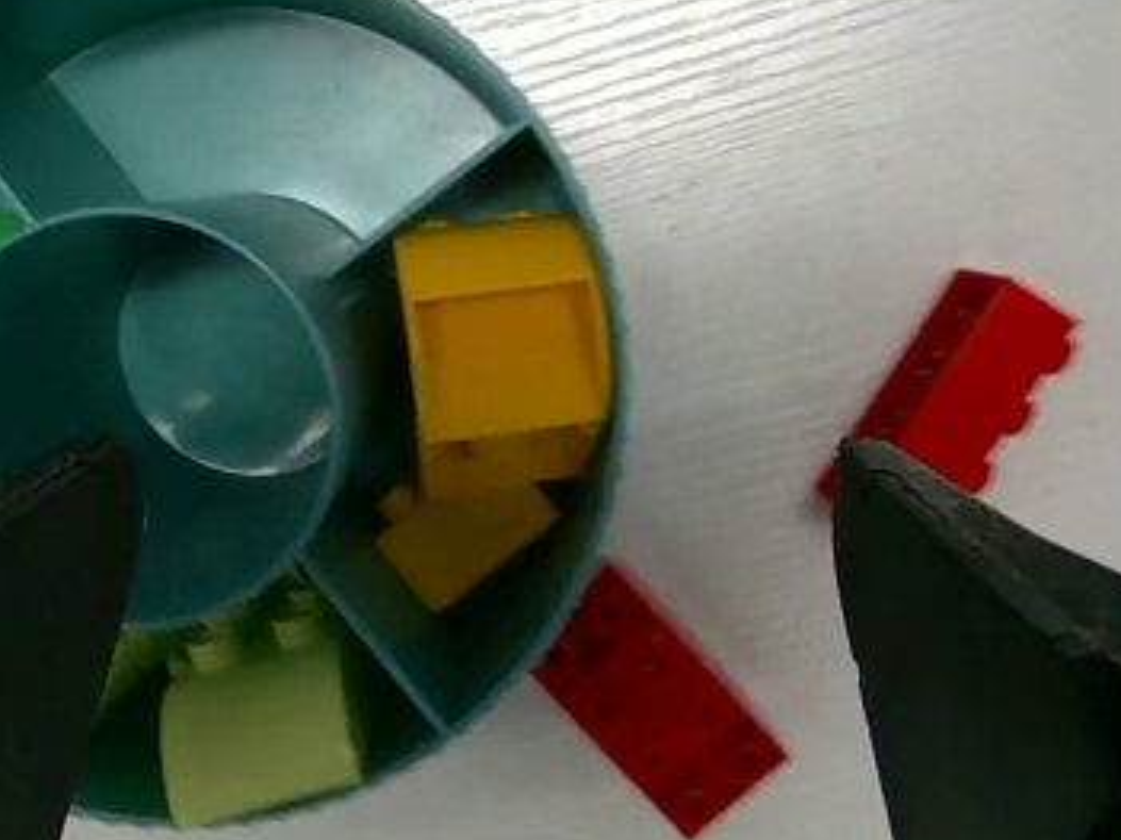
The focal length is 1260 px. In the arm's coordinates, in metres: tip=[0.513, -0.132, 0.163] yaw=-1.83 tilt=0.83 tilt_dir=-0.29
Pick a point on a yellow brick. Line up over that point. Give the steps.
Yellow brick: at (445, 544)
Going straight down, the gripper lands at: (487, 406)
Gap right in the picture ≈ -0.008 m
Gap up in the picture ≈ -0.030 m
Picture right, in the arm's axes = (cos(yaw), sin(yaw)) = (cos(-1.83), sin(-1.83)) = (-0.256, -0.967)
Picture up, in the arm's axes = (-sin(yaw), cos(yaw)) = (0.967, -0.256)
Move = gap right * picture right + gap up * picture up = -0.008 * (-0.256, -0.967) + (-0.030) * (0.967, -0.256) = (-0.027, 0.015) m
Goal = tip + move = (0.513, -0.132) + (-0.027, 0.015) = (0.486, -0.117) m
Length of the move = sqrt((-0.027)^2 + 0.015^2) = 0.031 m
Lined up to begin with (within 0.02 m)? 0.031 >= 0.02, so no
